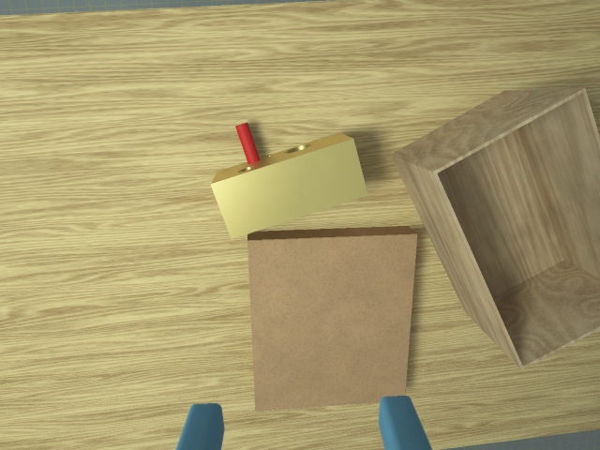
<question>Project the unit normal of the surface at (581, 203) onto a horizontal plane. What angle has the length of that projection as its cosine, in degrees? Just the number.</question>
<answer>0</answer>
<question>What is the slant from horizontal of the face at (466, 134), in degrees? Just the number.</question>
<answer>90</answer>
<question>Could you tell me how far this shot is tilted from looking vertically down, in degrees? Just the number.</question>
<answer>17</answer>
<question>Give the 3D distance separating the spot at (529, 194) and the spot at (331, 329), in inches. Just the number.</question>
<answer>11.4</answer>
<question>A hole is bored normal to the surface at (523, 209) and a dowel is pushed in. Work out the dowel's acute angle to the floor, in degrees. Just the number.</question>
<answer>90</answer>
